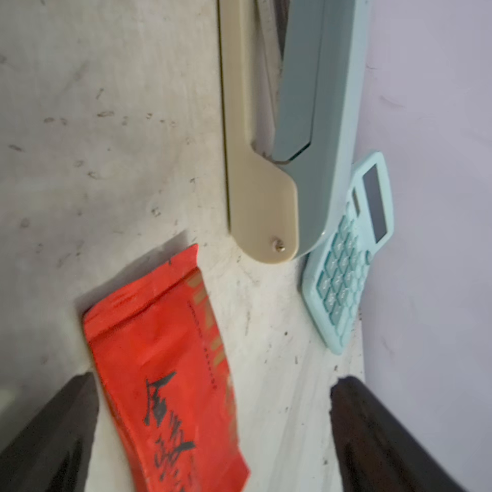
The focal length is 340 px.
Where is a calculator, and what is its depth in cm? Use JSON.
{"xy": [334, 276], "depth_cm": 27.6}
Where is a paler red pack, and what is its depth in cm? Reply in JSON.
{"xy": [151, 329], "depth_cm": 11.4}
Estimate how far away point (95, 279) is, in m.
0.11
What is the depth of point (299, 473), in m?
0.26
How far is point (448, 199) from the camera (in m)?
0.38
